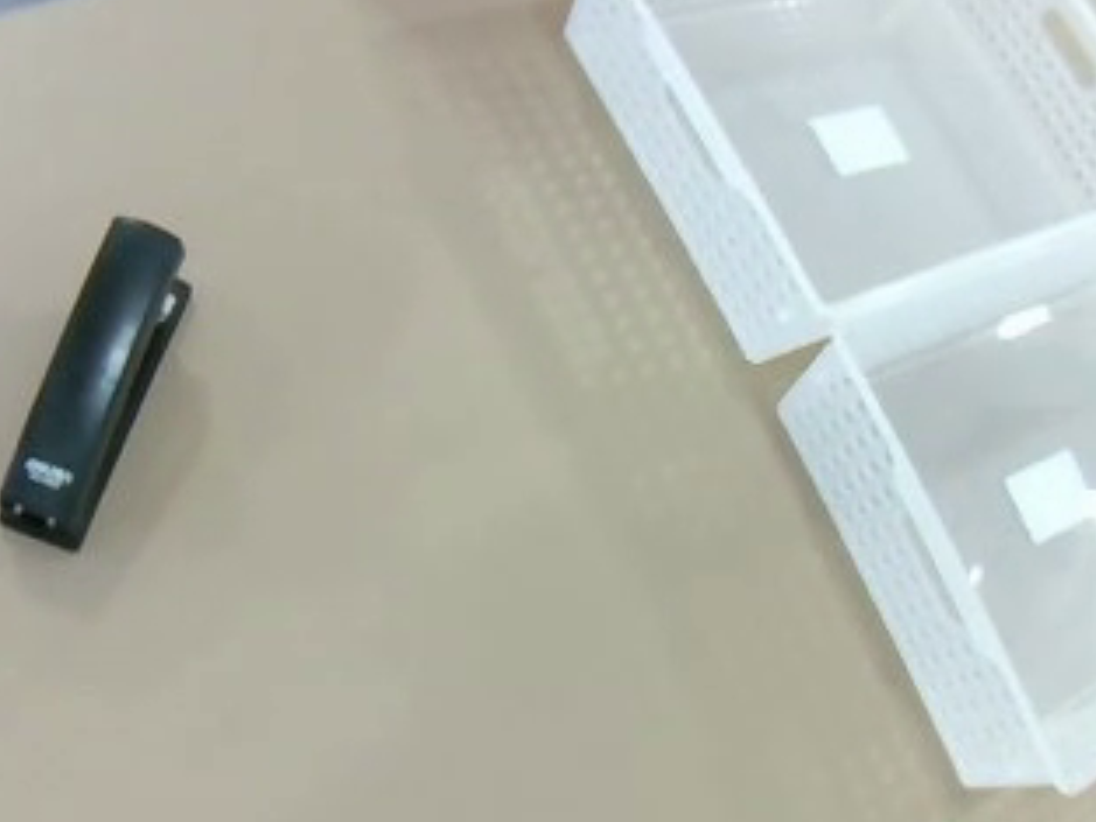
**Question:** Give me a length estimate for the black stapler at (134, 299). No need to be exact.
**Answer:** 5 inches

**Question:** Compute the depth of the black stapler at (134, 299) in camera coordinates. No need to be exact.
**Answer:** 17 inches

